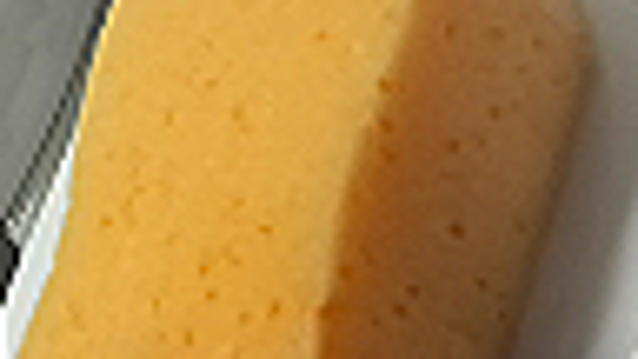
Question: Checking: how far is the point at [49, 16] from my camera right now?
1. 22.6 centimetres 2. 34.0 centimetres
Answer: 2.

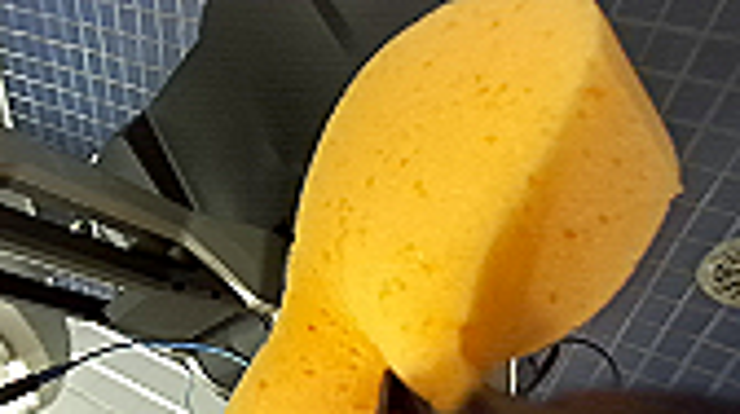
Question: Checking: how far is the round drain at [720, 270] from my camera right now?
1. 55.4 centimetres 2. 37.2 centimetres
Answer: 1.

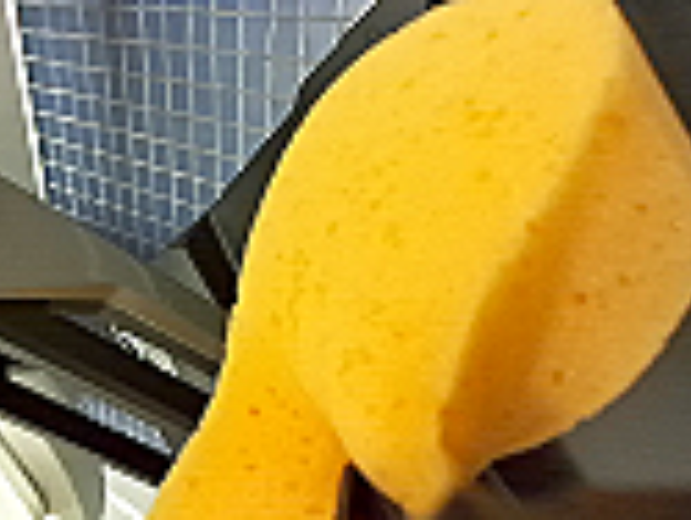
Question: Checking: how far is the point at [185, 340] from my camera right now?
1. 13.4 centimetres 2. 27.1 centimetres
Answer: 2.

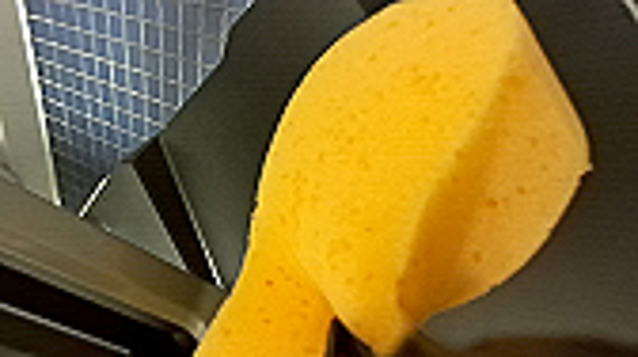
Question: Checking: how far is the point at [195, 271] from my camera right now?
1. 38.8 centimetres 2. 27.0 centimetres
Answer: 1.

